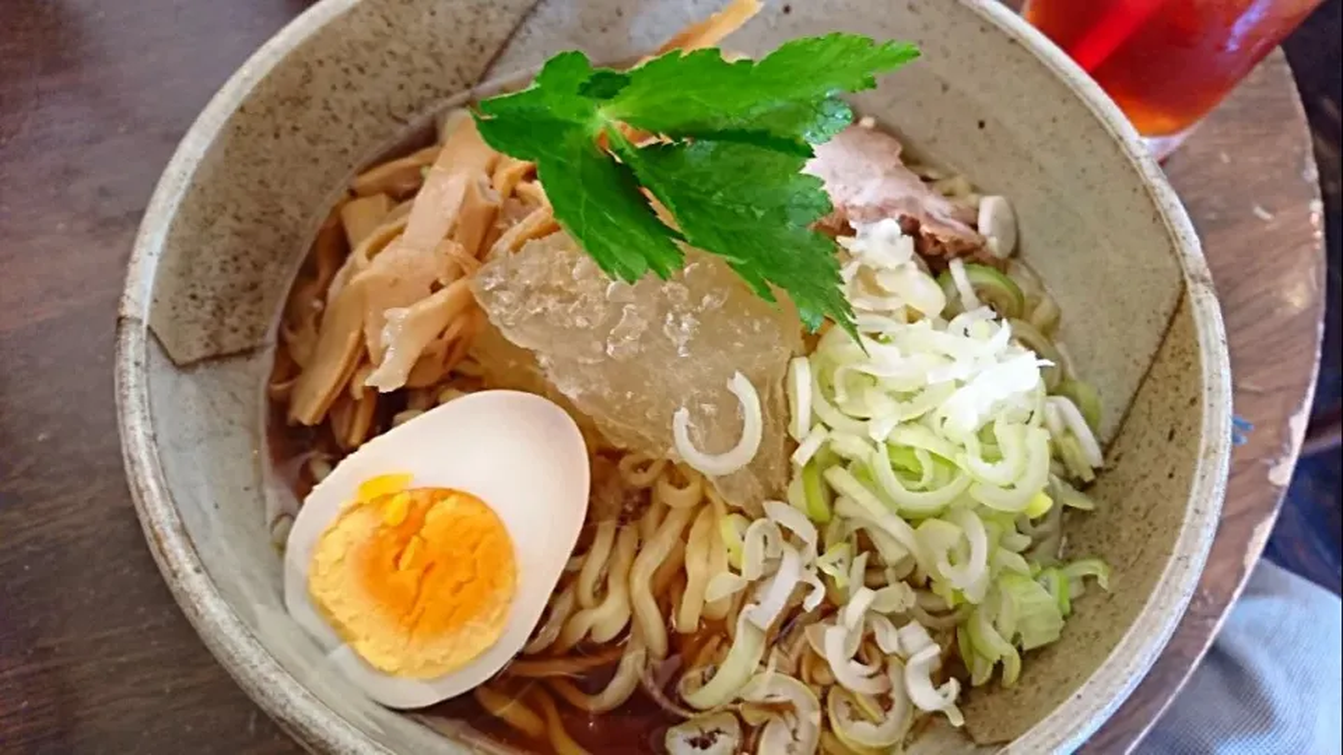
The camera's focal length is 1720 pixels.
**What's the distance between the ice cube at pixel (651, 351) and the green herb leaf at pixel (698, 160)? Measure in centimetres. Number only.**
3.6

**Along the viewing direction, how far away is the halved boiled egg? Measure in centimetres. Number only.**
27.0

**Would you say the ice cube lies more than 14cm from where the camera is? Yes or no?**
yes

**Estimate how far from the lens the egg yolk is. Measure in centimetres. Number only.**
26.8

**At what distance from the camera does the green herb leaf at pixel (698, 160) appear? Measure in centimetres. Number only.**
24.6

